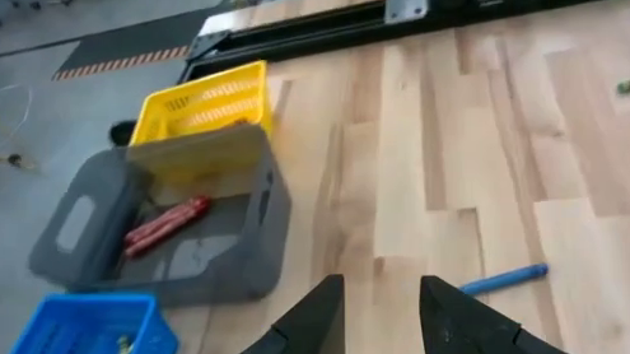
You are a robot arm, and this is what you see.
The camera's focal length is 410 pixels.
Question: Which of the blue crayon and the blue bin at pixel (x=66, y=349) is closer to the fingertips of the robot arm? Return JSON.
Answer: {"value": "blue crayon"}

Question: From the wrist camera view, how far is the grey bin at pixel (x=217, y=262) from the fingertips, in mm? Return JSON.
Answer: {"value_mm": 208}

